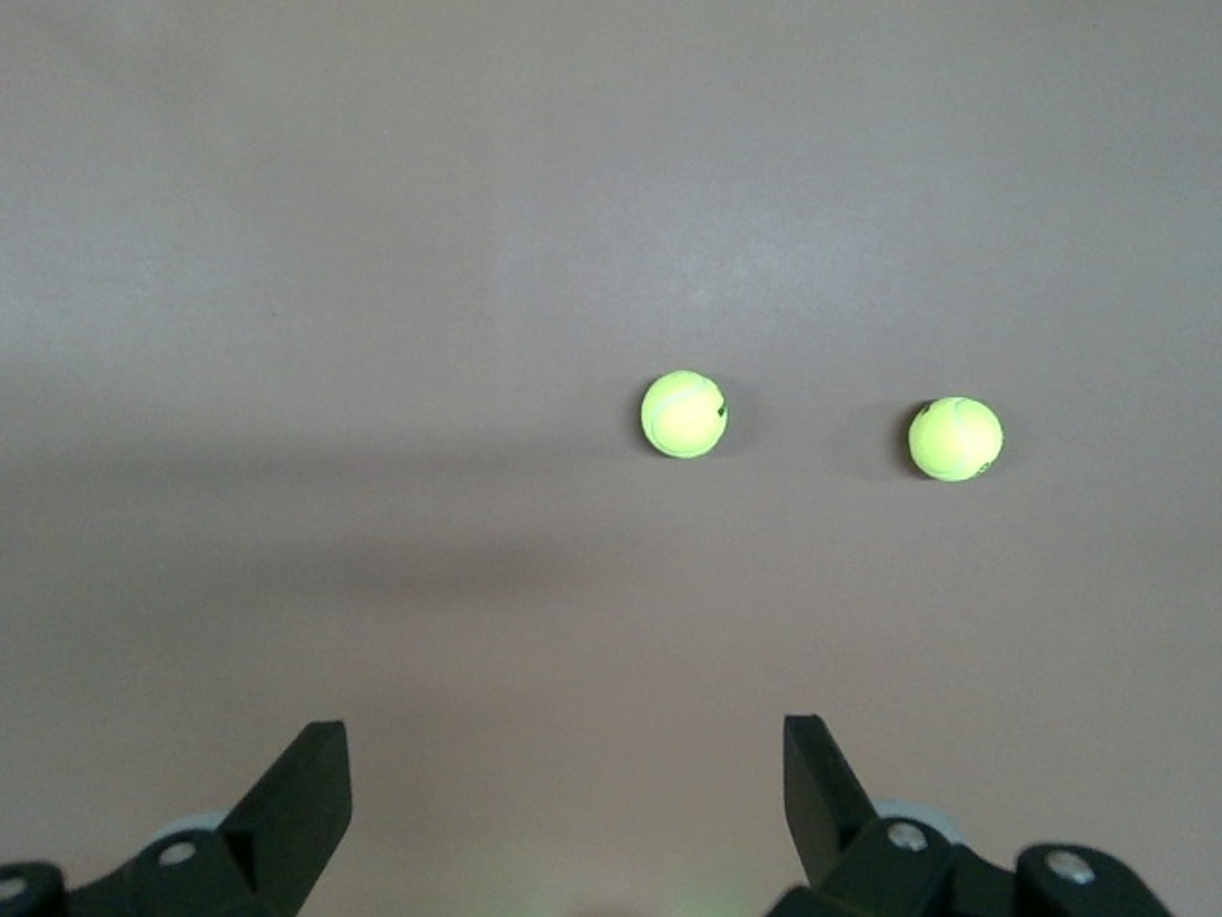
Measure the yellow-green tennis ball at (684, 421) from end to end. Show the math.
True span ≈ 6.6 cm
Edges: (684, 371), (684, 457)
Apparent span = 457 - 371 = 86 px
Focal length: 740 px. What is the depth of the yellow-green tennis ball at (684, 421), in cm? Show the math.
Depth = focal length * true span / apparent span = 740 * 6.6 / 86 = 56.8 cm
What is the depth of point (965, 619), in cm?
63.9
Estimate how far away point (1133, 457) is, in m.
0.616
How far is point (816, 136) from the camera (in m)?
0.578
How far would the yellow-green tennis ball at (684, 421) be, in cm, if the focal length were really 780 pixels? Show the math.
Depth = focal length * true span / apparent span = 780 * 6.6 / 86 = 59.9 cm
